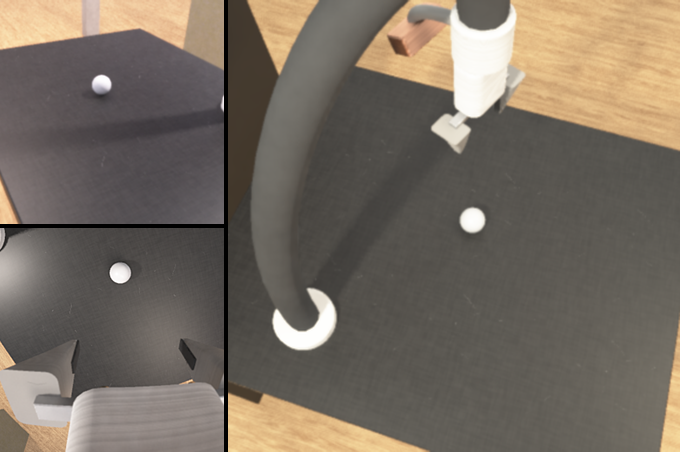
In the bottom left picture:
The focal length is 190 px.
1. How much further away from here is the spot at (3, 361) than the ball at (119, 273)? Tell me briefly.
120.8 centimeters more distance.
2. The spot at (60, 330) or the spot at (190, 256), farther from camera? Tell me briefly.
The spot at (60, 330) is the farther one.
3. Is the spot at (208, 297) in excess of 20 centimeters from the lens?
yep
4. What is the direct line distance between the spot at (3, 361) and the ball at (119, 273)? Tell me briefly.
roughly 158.5 centimeters
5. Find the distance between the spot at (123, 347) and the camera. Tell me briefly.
45.6 centimeters from the camera.
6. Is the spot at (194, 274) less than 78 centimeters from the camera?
yep
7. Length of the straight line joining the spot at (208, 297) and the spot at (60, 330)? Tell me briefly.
About 34.6 centimeters apart.
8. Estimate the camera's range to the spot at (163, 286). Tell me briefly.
Approximately 38.2 centimeters.
